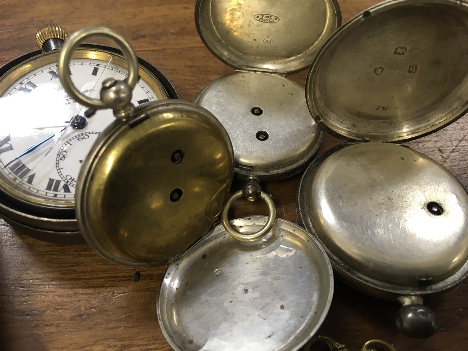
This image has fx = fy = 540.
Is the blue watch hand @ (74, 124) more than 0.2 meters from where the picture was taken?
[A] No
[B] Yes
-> A
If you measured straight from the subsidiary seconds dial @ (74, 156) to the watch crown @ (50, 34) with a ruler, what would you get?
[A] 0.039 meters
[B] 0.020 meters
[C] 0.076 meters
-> A
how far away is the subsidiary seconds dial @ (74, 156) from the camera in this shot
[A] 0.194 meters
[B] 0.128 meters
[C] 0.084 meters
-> B
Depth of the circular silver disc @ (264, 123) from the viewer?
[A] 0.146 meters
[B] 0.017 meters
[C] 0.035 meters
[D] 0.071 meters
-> A
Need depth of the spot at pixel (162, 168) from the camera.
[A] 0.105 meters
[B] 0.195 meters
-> A
